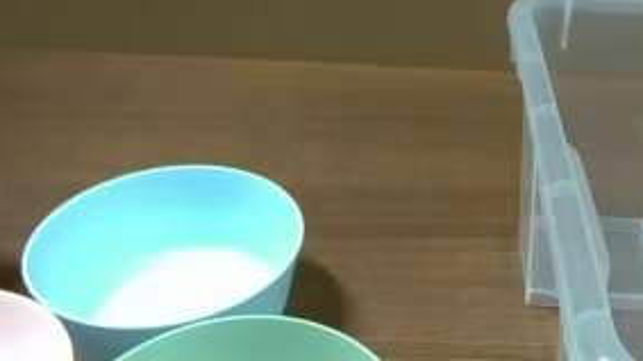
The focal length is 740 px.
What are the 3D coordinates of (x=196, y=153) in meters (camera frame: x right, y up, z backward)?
(-0.079, 0.018, -0.504)

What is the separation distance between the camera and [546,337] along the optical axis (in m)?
0.340

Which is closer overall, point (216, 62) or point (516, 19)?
point (516, 19)

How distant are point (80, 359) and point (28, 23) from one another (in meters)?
0.401

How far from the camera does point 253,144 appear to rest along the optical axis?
0.510 metres

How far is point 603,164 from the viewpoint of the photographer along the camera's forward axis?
389 millimetres

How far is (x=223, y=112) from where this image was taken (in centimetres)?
55.0

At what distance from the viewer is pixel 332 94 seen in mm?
571

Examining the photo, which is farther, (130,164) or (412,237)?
(130,164)

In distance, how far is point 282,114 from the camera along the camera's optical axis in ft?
1.784

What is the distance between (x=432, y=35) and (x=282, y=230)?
28.8 centimetres

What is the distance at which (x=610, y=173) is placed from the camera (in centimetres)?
39.1

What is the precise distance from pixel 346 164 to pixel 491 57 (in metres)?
0.193

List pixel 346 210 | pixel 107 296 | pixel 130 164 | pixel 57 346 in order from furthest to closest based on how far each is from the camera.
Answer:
pixel 130 164, pixel 346 210, pixel 107 296, pixel 57 346

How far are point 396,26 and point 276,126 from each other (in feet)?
0.469

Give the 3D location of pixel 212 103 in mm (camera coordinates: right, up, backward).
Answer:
(-78, 57, -565)

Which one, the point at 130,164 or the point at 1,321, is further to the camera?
the point at 130,164

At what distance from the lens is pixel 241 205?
1.304 feet

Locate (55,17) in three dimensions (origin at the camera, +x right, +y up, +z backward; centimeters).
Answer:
(-21.4, 13.5, -64.4)

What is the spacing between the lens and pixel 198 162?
1.613 feet

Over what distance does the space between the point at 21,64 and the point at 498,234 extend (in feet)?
1.386

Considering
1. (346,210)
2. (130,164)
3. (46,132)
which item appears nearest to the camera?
(346,210)

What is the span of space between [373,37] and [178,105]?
0.538 feet
